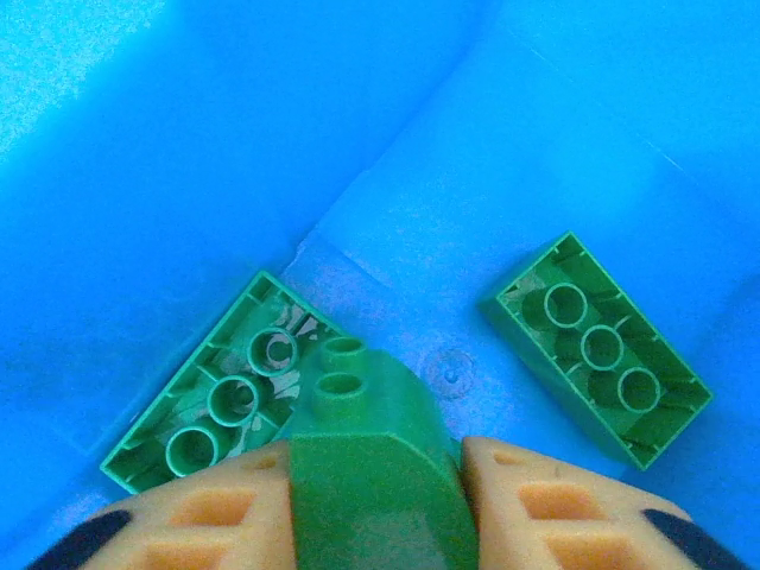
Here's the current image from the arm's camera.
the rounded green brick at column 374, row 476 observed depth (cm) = 7
